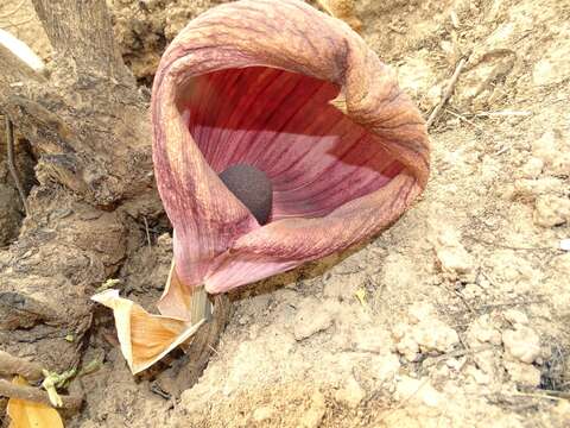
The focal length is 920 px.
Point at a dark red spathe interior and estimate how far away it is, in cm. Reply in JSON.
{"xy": [285, 138], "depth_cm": 62.7}
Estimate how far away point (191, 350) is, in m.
0.638
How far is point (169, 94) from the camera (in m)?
0.515
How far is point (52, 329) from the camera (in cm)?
63.7
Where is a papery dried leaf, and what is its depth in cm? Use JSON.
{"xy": [144, 331], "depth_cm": 59.5}
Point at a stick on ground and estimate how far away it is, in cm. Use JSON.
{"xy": [13, 163], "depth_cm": 77.0}
